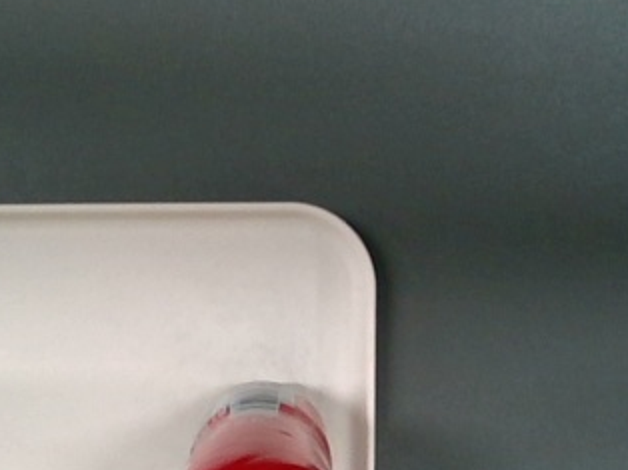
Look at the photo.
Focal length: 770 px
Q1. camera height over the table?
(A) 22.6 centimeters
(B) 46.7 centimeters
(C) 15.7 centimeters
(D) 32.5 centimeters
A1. D

